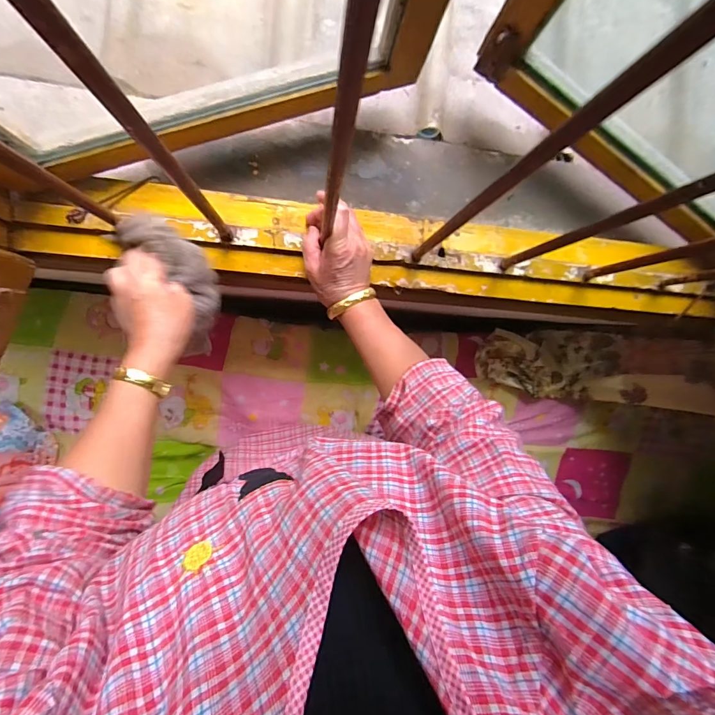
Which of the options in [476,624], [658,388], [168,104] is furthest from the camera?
[658,388]

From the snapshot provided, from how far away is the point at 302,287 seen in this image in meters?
0.51

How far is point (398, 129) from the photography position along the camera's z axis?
0.55 meters

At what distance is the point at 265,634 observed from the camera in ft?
0.57

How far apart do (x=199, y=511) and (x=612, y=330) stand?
0.80m

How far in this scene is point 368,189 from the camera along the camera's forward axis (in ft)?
1.78

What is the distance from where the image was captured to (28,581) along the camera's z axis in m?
0.22

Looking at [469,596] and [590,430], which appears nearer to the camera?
[469,596]

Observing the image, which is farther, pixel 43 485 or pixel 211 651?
pixel 43 485

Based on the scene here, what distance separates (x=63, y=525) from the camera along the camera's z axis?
281 millimetres

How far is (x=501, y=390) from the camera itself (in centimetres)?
80.2

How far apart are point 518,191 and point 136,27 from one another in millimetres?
549

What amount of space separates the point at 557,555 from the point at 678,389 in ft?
2.19

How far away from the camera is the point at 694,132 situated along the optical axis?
2.010 feet

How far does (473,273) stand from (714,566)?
762 millimetres

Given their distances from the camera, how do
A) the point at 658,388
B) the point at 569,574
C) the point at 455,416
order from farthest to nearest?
1. the point at 658,388
2. the point at 455,416
3. the point at 569,574

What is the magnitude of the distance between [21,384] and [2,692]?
0.70 m

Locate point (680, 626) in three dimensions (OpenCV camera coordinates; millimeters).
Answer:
(157, 131, 186)

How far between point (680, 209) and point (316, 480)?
0.60 m

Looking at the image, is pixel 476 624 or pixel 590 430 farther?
pixel 590 430

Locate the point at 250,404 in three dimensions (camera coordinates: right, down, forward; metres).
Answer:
(-0.206, 0.091, 0.765)

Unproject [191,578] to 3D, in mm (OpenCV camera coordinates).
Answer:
(-89, 119, 210)

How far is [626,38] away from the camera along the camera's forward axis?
1.980 ft
